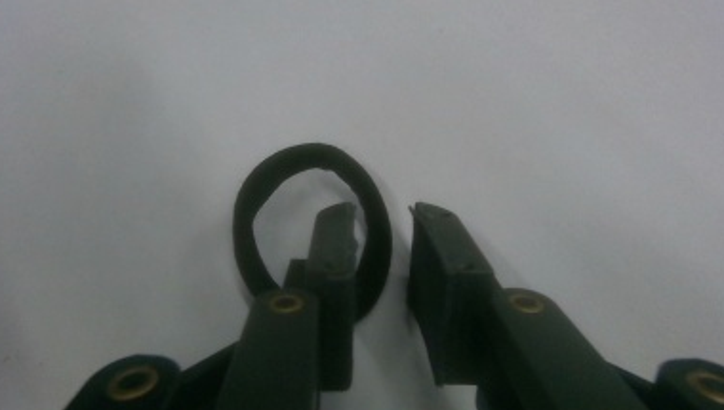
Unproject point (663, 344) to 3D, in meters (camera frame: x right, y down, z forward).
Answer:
(0.077, 0.035, 0.108)

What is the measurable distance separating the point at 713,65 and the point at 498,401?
15.6cm

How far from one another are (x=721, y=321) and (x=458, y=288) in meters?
0.09

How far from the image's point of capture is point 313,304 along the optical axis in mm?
68

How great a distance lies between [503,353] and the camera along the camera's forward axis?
6.1cm

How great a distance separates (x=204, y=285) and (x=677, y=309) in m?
0.13

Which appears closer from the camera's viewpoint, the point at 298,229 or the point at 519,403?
the point at 519,403

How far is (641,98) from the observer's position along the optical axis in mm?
143

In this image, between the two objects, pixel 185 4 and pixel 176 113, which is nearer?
pixel 176 113

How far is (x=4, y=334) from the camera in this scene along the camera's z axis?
10.4cm

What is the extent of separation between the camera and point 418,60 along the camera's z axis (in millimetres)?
148

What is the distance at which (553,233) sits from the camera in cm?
12.0

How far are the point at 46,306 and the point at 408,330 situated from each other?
0.10 m

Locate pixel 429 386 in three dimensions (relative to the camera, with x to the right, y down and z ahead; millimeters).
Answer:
(17, 45, 103)

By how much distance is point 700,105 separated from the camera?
14.2 centimetres

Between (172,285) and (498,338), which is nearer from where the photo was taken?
(498,338)

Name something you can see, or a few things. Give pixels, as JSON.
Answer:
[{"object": "black hair band", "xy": [313, 231]}]

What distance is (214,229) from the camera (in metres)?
0.12
